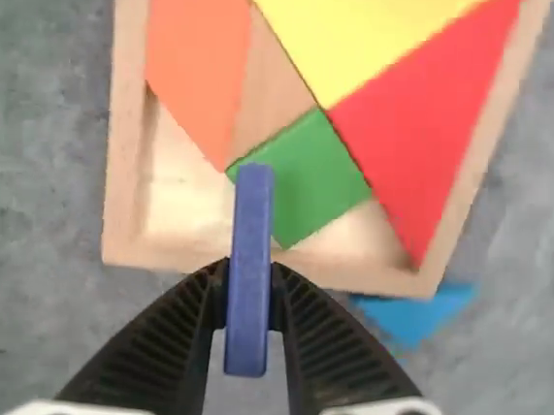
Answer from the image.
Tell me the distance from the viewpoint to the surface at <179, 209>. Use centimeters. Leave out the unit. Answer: 14.9
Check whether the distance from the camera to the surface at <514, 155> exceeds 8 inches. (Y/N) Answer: N.
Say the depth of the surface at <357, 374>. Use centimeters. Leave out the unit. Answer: 8.7
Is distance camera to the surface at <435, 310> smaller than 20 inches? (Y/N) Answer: Y.
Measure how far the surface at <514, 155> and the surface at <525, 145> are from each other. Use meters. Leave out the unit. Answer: 0.005
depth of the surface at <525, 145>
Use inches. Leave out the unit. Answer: 6.4
